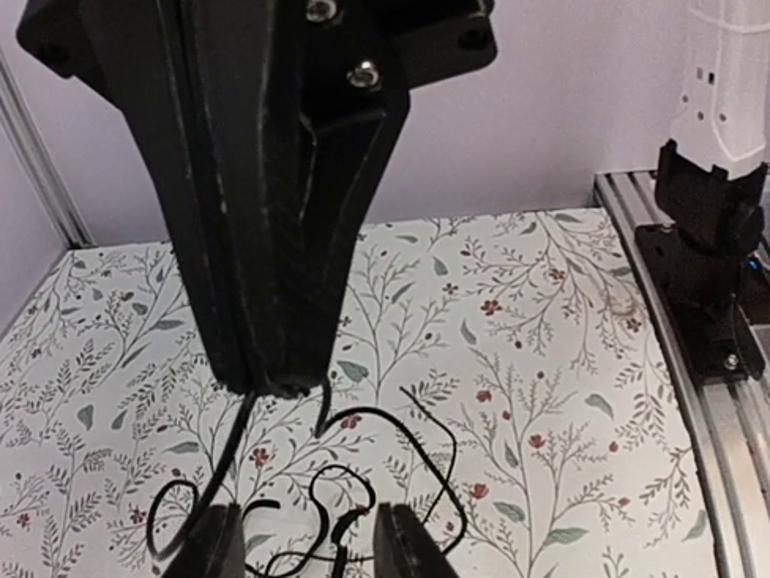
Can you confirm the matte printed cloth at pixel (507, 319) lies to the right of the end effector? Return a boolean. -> true
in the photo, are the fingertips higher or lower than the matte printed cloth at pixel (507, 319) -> lower
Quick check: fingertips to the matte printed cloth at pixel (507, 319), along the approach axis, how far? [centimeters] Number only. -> 31.3
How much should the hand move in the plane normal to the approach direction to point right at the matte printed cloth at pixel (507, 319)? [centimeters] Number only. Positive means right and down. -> [17.1, 15.5]
